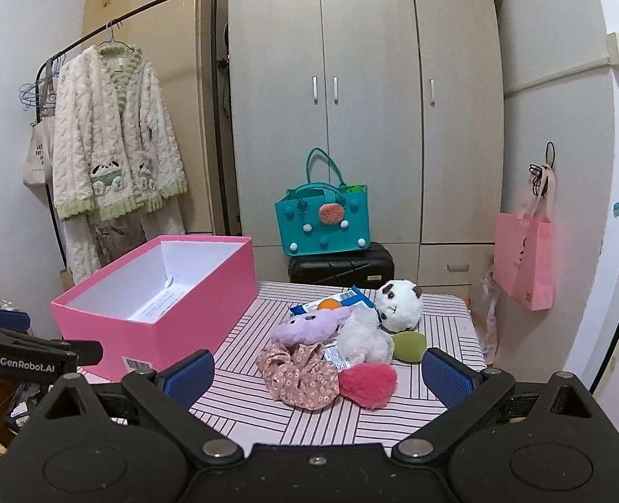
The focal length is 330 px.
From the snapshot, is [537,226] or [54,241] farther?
[54,241]

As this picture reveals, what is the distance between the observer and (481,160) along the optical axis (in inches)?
43.31

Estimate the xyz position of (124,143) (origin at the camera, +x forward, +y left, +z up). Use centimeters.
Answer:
(98.5, 64.3, 38.7)

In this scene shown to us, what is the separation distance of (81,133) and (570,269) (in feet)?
4.776

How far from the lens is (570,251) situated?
672 mm

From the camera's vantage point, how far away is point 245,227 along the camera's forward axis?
125.0cm

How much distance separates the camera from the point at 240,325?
0.493 metres

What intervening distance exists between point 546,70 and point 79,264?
161.2 cm

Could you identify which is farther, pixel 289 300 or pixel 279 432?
pixel 289 300

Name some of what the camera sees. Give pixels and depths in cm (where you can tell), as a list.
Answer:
- lilac plush toy [309, 327]: 37.9 cm
- orange ball [329, 303]
- crumpled pink floral cloth [298, 377]: 33.0 cm
- blue-and-white packet [353, 299]
- fluffy hot-pink pompom [369, 385]: 31.9 cm
- striped tabletop [437, 325]: 46.5 cm

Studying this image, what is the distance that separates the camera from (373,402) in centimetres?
31.1

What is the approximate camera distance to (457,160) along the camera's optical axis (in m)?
1.113

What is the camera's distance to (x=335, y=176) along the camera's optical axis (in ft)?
3.832

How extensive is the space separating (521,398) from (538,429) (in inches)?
1.03

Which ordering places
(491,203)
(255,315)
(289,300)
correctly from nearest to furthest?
(255,315), (289,300), (491,203)

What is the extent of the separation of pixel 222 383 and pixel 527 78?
125.3 centimetres

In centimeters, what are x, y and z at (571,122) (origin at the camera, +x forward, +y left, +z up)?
(63.3, -69.7, 36.8)

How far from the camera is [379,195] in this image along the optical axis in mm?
1181
